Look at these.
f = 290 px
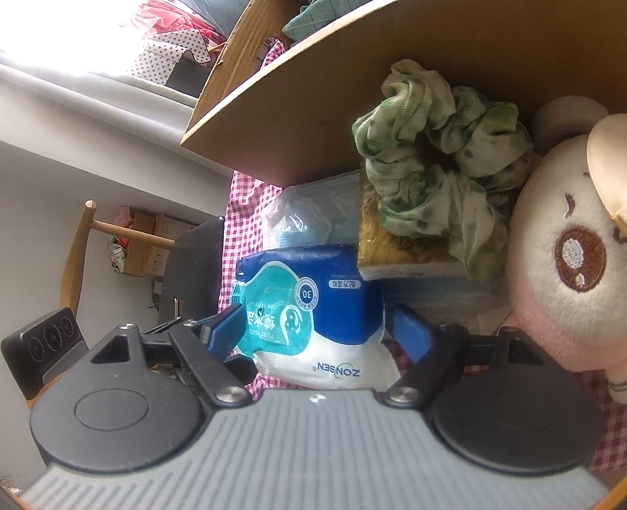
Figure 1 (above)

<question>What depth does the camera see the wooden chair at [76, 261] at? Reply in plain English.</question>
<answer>It's roughly 62.7 cm from the lens.</answer>
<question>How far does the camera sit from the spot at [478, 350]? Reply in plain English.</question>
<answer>The camera is 8.2 cm from the spot at [478, 350].</answer>
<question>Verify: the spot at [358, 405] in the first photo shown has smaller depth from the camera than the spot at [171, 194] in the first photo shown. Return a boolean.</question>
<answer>True</answer>
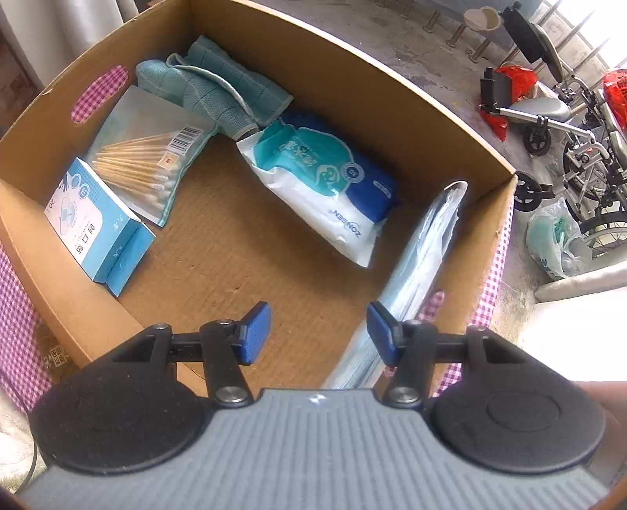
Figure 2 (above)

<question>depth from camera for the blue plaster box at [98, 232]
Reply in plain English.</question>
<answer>Maybe 22.2 cm.</answer>
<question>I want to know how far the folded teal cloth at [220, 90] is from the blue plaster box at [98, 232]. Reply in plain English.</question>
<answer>Estimated: 18.6 cm.</answer>
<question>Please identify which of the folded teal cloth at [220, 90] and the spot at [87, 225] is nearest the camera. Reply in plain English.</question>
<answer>The spot at [87, 225] is the nearer one.</answer>
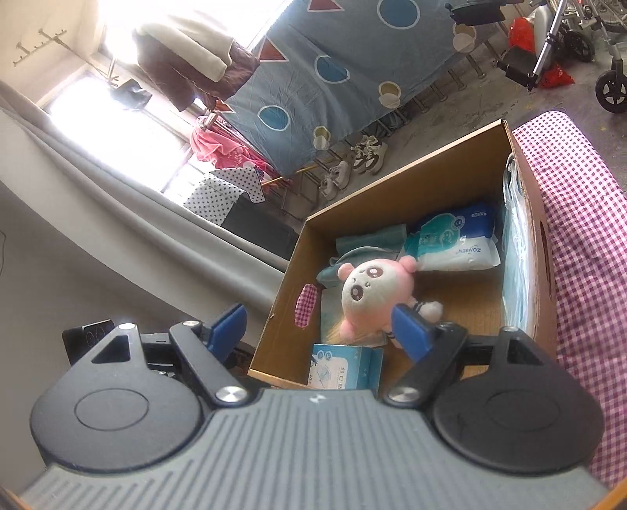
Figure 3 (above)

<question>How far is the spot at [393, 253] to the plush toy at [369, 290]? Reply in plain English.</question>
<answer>9.1 cm</answer>
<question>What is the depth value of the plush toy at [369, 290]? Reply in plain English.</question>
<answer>Depth: 37.6 cm.</answer>
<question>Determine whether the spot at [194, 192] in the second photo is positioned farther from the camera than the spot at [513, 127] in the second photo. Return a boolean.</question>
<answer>False</answer>
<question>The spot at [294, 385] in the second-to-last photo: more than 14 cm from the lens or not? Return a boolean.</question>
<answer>True</answer>
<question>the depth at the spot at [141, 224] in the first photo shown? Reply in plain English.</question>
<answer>Approximately 127.8 cm.</answer>
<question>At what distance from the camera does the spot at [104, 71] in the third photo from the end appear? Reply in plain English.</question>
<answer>It's roughly 84.3 cm from the lens.</answer>
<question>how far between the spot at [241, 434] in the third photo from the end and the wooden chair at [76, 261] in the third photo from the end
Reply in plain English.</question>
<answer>Around 88.4 cm, point to point.</answer>
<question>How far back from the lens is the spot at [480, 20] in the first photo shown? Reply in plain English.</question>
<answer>Estimated at 6.7 cm.</answer>
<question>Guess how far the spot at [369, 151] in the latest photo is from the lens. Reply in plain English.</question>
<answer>170.4 cm, roughly.</answer>
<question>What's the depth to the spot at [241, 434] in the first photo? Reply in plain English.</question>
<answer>Roughly 5.0 cm from the viewpoint.</answer>
